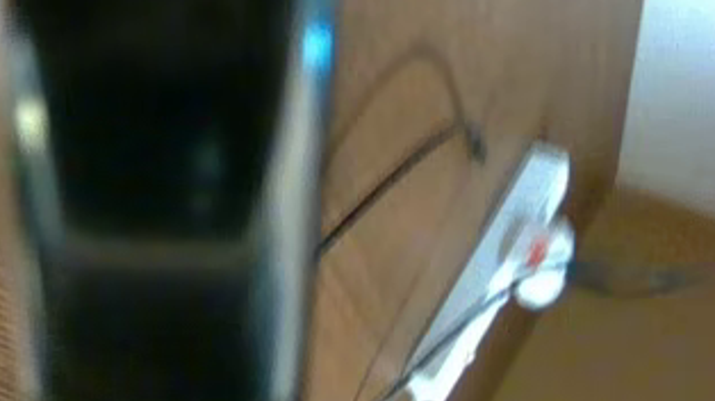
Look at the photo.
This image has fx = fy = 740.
Which is nearer to the camera, would you say: the spot at 383,206 or the spot at 424,301?
Answer: The closer one is the spot at 383,206.
What's the front-to-back distance from the spot at 442,281 to the spot at 518,367, relative to the camera?
Answer: 396 mm.
depth of the spot at 502,381
Answer: I'd say 927 mm.
The spot at 631,333 is how far from the camera?
Answer: The spot at 631,333 sits about 935 mm away.
What's the z-distance of the spot at 645,313 from the camera?
Answer: The spot at 645,313 sits about 943 mm away.
